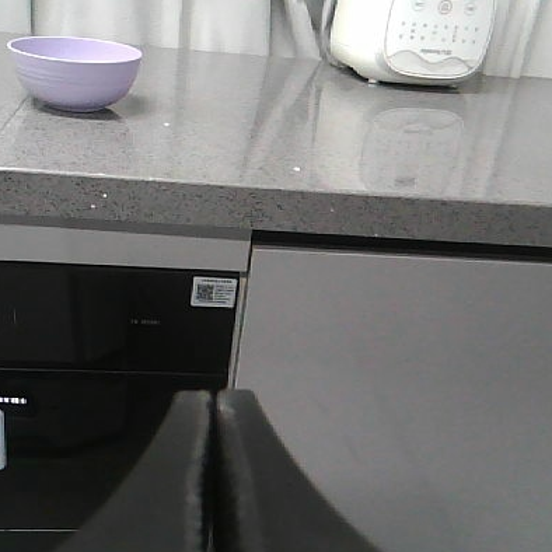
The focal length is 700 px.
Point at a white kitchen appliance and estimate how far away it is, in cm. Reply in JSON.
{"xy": [415, 13], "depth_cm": 93.2}
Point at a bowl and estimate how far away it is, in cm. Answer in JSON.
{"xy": [74, 73], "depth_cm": 66.5}
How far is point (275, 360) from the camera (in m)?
0.666
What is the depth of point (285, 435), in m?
0.708
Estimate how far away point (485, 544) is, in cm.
80.4
